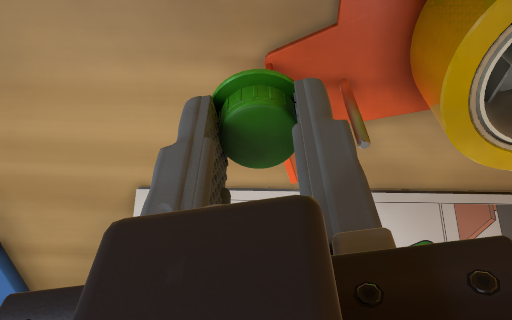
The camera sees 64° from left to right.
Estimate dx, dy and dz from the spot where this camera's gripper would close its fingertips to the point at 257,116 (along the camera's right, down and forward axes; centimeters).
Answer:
(-0.1, 0.1, -1.5)

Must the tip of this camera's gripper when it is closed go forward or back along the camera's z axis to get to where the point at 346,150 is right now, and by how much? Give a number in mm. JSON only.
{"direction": "back", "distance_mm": 47}

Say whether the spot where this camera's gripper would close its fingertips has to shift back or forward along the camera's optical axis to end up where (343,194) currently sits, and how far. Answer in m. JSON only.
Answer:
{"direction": "back", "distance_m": 0.060}

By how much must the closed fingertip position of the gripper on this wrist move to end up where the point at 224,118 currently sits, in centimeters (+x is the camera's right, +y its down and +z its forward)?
(-1.2, 0.1, -1.3)

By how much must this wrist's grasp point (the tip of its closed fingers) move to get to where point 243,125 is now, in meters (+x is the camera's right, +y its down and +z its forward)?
(-0.005, 0.004, -0.013)

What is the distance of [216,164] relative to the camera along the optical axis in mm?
138

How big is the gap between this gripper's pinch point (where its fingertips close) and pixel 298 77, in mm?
83

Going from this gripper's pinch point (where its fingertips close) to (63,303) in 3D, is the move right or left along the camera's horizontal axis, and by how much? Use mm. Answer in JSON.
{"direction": "left", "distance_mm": 37}

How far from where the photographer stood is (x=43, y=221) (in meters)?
0.313

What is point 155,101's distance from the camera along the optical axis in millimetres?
247

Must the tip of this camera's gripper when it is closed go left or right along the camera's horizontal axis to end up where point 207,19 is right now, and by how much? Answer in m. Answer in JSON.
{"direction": "left", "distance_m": 0.026}

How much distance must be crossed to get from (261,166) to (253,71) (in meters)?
0.036

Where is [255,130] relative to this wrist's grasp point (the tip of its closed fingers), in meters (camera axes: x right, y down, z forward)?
(-0.001, 0.005, -0.011)

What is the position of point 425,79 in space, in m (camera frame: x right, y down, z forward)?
(0.082, -0.039, 0.199)

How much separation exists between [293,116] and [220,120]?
26 mm

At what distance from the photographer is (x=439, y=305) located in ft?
0.207

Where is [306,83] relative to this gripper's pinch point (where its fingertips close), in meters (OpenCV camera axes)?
(0.016, -0.011, -0.015)

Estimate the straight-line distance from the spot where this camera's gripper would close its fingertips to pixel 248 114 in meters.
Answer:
0.016

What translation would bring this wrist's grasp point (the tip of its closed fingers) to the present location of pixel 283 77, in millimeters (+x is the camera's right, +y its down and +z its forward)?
(9, -14, -9)

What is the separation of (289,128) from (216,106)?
30 mm
